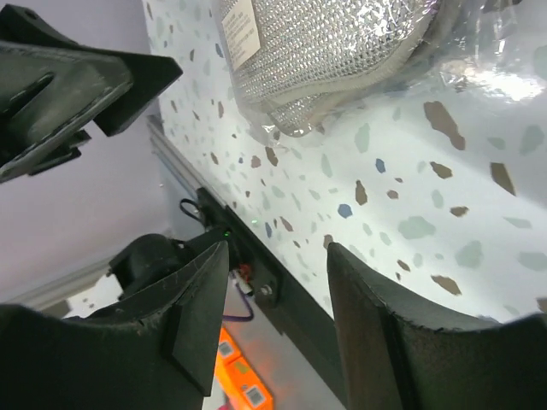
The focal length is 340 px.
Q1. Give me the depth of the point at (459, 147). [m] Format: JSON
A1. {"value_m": 0.173}

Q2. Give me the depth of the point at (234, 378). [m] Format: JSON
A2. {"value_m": 0.633}

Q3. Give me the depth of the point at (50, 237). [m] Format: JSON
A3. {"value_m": 0.604}

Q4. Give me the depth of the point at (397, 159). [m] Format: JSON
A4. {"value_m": 0.207}

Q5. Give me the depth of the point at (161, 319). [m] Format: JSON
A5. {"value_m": 0.067}

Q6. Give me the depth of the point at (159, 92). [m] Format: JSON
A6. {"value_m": 0.228}

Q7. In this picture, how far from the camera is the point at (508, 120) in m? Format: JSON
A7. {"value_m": 0.151}

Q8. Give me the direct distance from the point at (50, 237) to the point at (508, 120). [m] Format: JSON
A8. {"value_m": 0.696}

